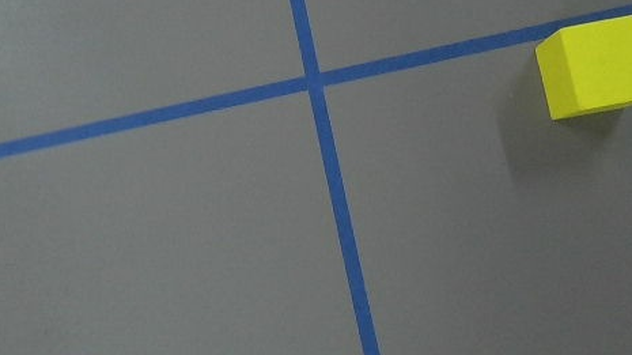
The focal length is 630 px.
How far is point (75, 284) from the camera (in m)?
0.42
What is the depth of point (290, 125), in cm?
42.8
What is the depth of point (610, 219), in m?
0.40
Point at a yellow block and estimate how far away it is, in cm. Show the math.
Location: (600, 67)
Opposite edges: (588, 23), (608, 109)
Span in the image = sqrt((608 - 588)^2 + (109 - 23)^2) = 88 px
Actual span: about 5.2 cm
Depth = focal length * actual span / span in the image = 630 * 5.2 / 88 = 37.2 cm
